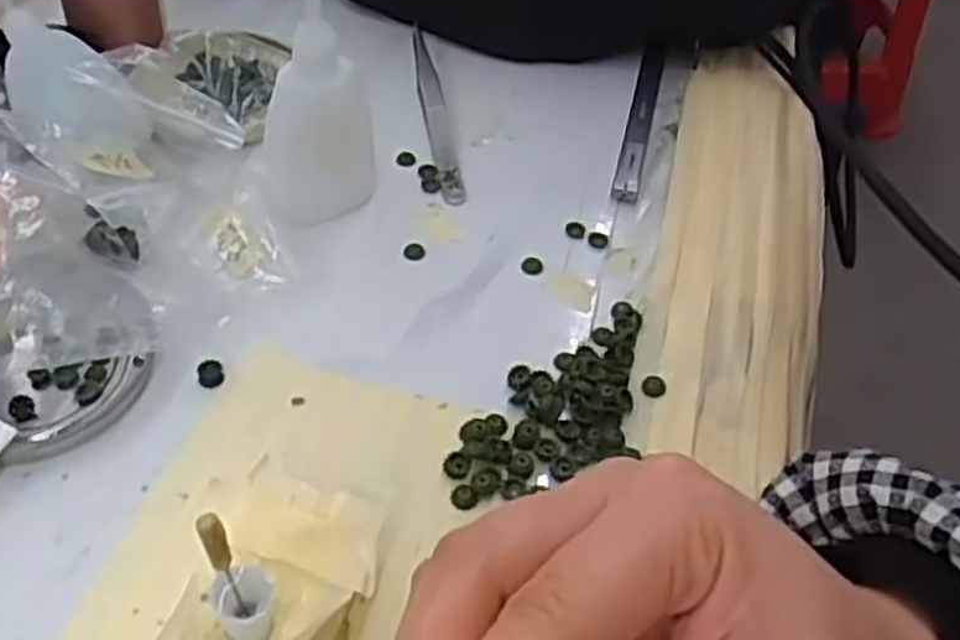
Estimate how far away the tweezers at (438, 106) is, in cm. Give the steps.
Edge pixels: (416, 27), (457, 205)
Real size across the line of sight ≈ 8.5 cm
Size in pixels = √((457 - 416)² + (205 - 27)²) = 183 px
Focal length ≈ 930 px
Distance from the camera = focal length · real size / size in pixels = 930 · 8.5 / 183 = 43.2 cm
